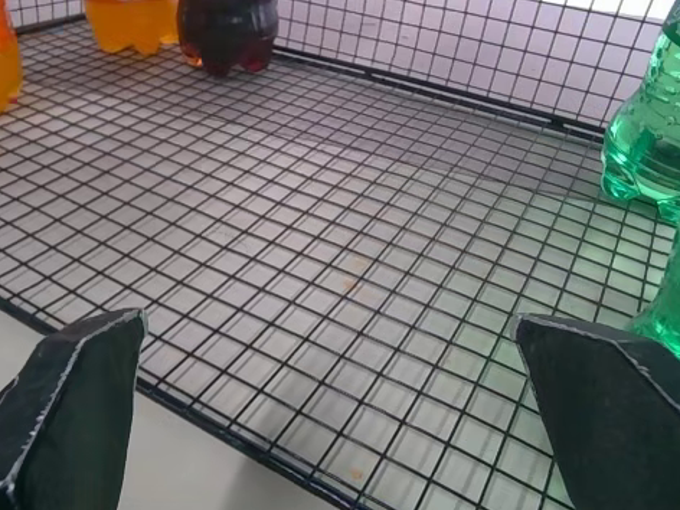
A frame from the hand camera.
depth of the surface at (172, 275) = 205 millimetres.
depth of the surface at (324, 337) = 191 millimetres.
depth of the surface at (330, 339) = 190 millimetres.
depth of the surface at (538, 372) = 102 millimetres.
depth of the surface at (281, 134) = 305 millimetres.
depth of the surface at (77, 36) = 394 millimetres.
